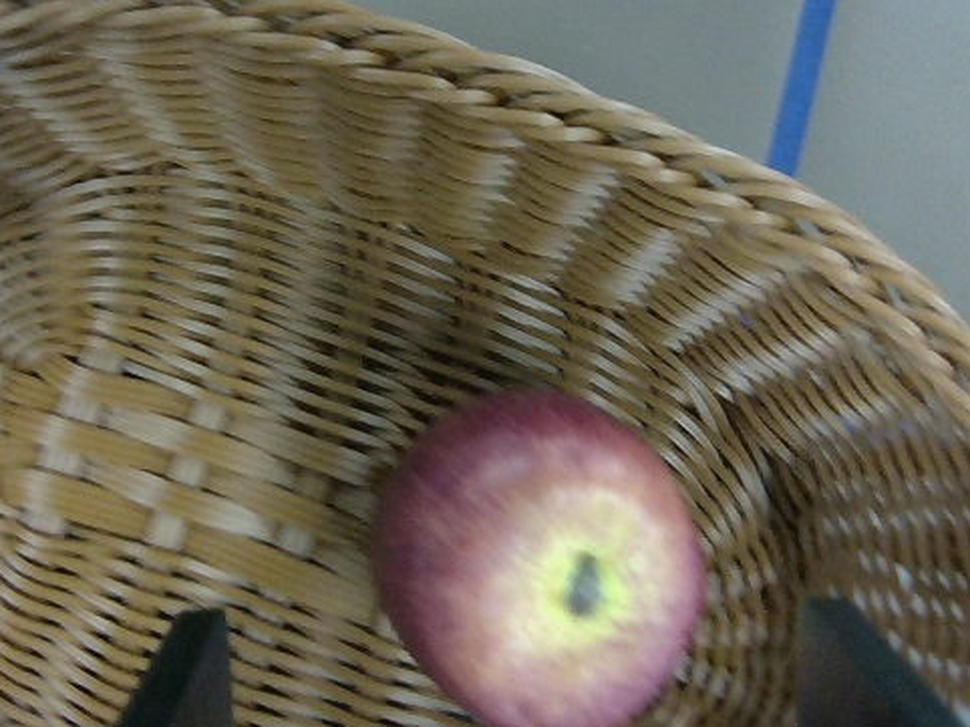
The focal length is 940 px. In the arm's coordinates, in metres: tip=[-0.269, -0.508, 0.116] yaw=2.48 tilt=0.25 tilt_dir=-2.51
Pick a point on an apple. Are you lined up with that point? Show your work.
Apple: pixel (540, 570)
Going straight down, the gripper lands at: (479, 576)
Offset right in the image ≈ 0.014 m
Offset up in the image ≈ 0.000 m
Image right, in the arm's axes = (cos(yaw), sin(yaw)) = (cos(2.48), sin(2.48)) = (-0.789, 0.614)
Image up, in the arm's axes = (-sin(yaw), cos(yaw)) = (-0.614, -0.789)
Move = offset right · image right + offset up · image up = 0.014 · (-0.789, 0.614) + 0.000 · (-0.614, -0.789) = (-0.011, 0.009) m
New position = tip + move = (-0.269, -0.508) + (-0.011, 0.009) = (-0.280, -0.499) m
Length of the move = √((-0.011)² + 0.009²) = 0.014 m
Lined up (within 0.02 m)? 0.014 < 0.02, so yes
